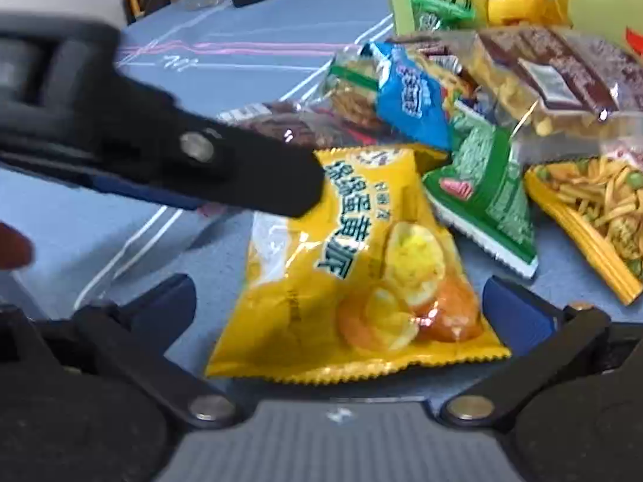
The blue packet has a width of 32 mm.
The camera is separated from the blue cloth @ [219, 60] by 403 mm.
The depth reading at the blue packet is 201 mm.
